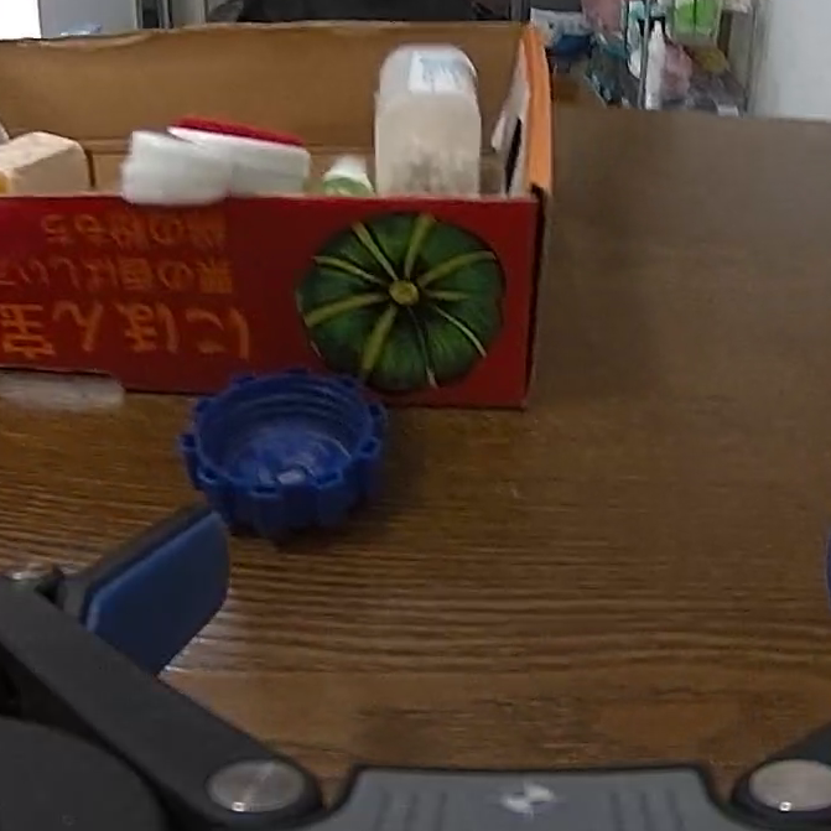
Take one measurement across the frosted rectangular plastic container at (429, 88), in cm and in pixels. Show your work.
Physical size ≈ 4.1 cm
Edges: (375, 120), (481, 120)
Size in pixels = 481 - 375 = 106 px
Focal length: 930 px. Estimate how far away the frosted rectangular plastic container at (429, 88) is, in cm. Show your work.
Depth = focal length × physical size / size in pixels = 930 × 4.1 / 106 = 36.0 cm
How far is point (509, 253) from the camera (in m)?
0.250
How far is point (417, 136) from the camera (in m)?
0.350
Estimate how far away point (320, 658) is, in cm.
19.1
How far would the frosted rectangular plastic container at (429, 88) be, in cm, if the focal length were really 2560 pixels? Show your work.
Depth = focal length × physical size / size in pixels = 2560 × 4.1 / 106 = 99.0 cm
